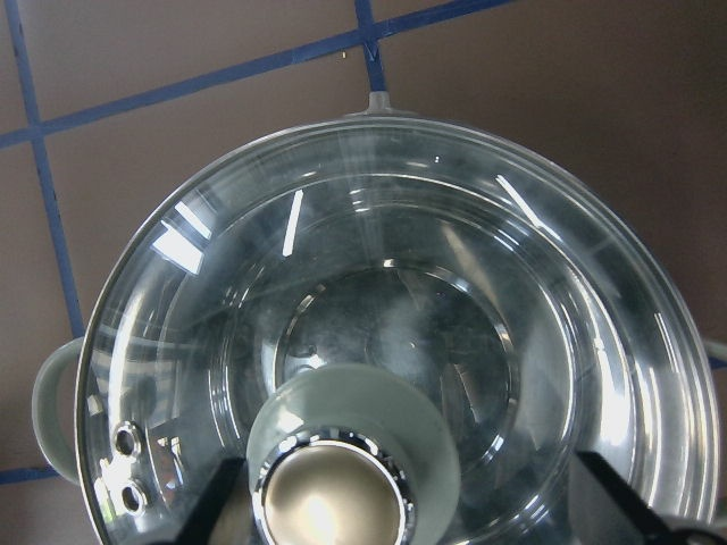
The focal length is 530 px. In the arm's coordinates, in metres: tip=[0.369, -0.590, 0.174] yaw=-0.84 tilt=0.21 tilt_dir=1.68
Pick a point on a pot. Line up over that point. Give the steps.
Pot: pixel (470, 315)
Going straight down, the gripper lands at: (405, 466)
Offset right in the picture ≈ 0.022 m
Offset up in the picture ≈ 0.039 m
Picture right, in the arm's axes = (cos(yaw), sin(yaw)) = (cos(-0.84), sin(-0.84)) = (0.667, -0.745)
Picture up, in the arm's axes = (-sin(yaw), cos(yaw)) = (0.745, 0.667)
Move = offset right * picture right + offset up * picture up = 0.022 * (0.667, -0.745) + 0.039 * (0.745, 0.667) = (0.044, 0.010) m
New position = tip + move = (0.369, -0.590) + (0.044, 0.010) = (0.413, -0.580) m
Length of the move = sqrt(0.044^2 + 0.010^2) = 0.045 m
Lined up before moving (within 0.02 m)? 0.045 >= 0.02, so no
